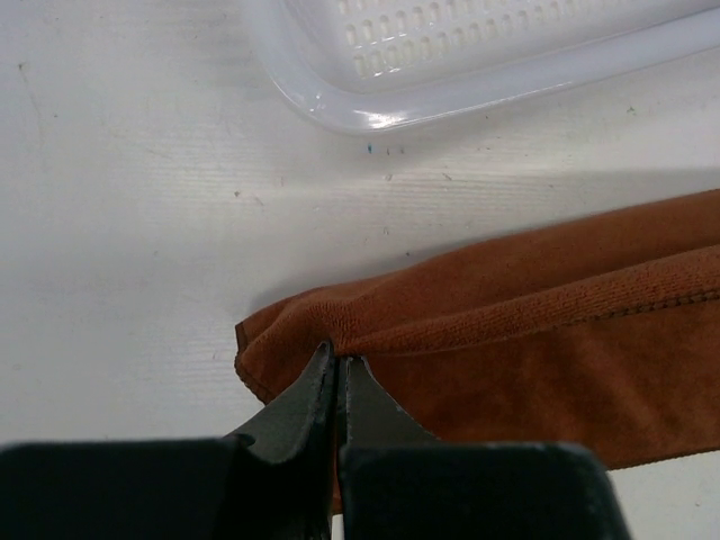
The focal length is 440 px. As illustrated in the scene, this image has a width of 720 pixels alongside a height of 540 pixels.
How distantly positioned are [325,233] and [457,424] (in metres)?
0.141

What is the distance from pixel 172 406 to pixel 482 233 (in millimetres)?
206

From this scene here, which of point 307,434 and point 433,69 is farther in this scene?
point 433,69

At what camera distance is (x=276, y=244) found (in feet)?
0.810

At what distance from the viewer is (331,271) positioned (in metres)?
0.252

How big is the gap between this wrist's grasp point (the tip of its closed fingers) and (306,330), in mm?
23

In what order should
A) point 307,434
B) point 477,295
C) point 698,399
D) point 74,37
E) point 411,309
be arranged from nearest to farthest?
point 307,434 → point 411,309 → point 477,295 → point 74,37 → point 698,399

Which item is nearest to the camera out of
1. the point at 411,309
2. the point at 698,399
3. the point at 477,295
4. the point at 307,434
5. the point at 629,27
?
the point at 307,434

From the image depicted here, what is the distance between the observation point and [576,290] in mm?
165

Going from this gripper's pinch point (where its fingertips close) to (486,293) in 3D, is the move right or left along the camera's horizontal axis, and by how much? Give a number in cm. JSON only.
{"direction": "right", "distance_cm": 6.3}

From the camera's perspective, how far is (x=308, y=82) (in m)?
0.238

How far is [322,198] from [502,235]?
0.108 m

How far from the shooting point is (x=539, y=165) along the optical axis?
0.845ft

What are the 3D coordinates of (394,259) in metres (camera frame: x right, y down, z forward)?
(0.016, -0.008, 0.255)

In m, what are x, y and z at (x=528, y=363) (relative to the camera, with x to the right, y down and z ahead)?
(0.098, 0.055, 0.266)

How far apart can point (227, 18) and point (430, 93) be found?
115 mm

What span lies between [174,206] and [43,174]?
69 mm

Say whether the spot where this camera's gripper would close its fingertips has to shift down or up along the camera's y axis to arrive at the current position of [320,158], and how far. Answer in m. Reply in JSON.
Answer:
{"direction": "up", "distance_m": 0.089}

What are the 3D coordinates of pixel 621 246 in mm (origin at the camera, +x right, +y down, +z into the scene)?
(134, -14, 230)

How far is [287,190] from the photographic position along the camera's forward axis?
0.244 meters

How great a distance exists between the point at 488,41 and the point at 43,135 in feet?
0.806

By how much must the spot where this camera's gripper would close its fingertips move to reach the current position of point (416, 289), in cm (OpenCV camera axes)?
(3.0, -1.7, 4.4)

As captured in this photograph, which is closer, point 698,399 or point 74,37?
point 74,37

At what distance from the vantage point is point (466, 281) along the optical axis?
0.207 metres

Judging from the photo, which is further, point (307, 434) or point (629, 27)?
point (629, 27)

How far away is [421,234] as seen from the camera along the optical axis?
255mm

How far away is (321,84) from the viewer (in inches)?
9.40
